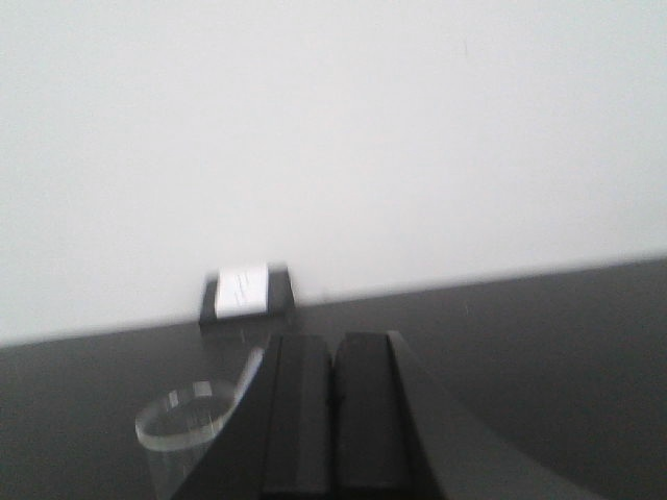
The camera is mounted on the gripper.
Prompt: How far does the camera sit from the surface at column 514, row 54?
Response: about 31.8 inches

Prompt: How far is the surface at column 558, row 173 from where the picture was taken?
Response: about 33.1 inches

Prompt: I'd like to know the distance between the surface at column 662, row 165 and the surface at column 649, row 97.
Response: about 4.3 inches

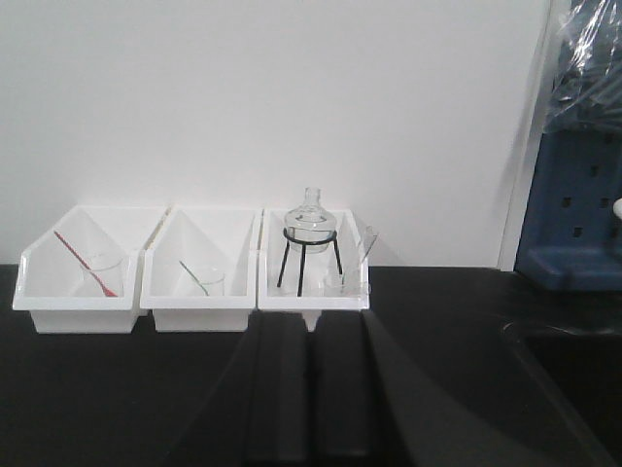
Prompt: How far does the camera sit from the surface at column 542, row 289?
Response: about 32.3 inches

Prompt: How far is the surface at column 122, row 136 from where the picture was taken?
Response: about 29.8 inches

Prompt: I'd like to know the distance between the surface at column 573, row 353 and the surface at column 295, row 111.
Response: about 21.0 inches

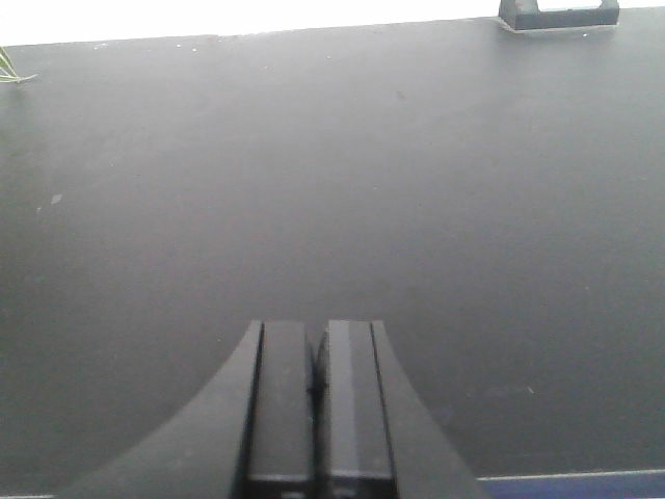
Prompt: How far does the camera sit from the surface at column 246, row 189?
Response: about 17.0 inches

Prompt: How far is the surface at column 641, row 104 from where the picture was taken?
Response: about 20.2 inches

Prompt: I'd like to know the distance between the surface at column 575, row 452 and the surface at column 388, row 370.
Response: about 7.2 inches

